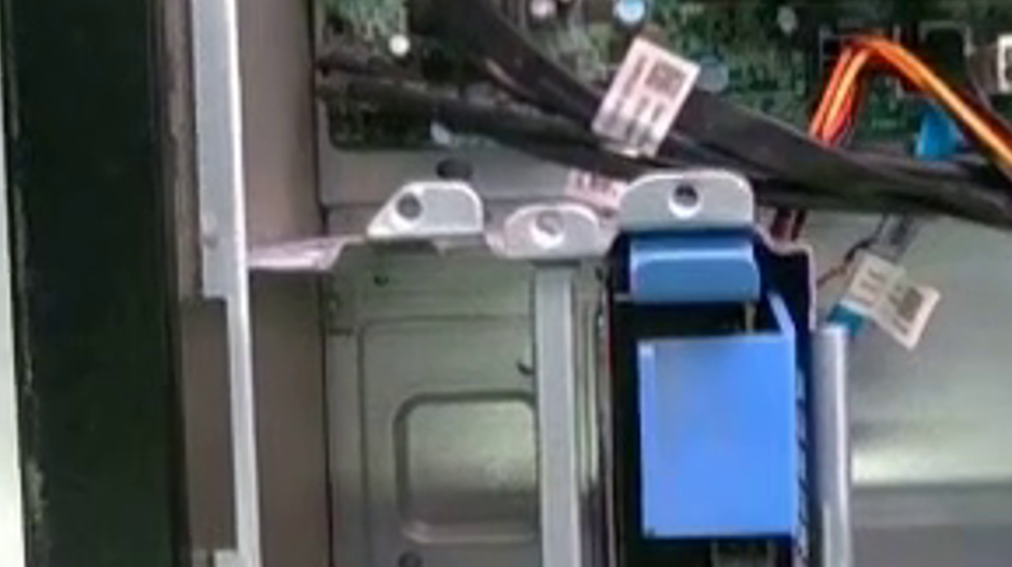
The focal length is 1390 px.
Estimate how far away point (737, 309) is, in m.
0.184
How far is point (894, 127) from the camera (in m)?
0.318
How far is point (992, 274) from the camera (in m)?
0.341
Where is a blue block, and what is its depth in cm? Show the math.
Location: (723, 463)
Edges: (719, 337), (719, 537)
Apparent size = 537 - 337 = 200 px
True size ~ 2.6 cm
Distance from the camera = focal length * true size / apparent size = 1390 * 2.6 / 200 = 18.1 cm
